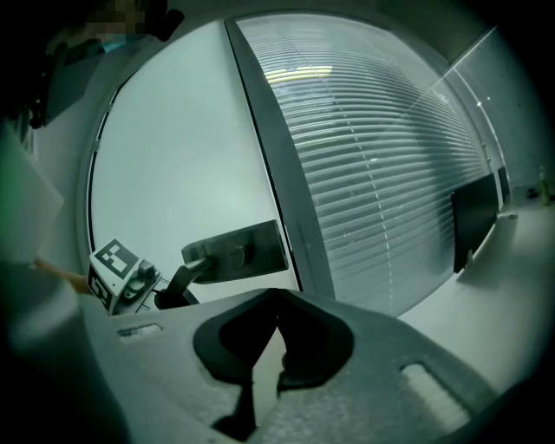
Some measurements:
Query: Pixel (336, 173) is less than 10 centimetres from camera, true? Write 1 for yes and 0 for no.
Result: 0
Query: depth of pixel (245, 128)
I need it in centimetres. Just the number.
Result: 25.1
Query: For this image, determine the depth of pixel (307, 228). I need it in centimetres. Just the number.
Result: 22.8
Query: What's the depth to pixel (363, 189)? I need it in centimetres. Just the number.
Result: 22.8
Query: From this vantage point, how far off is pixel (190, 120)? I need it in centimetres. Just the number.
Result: 25.4
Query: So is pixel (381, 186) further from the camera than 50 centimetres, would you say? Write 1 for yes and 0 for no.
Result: 0
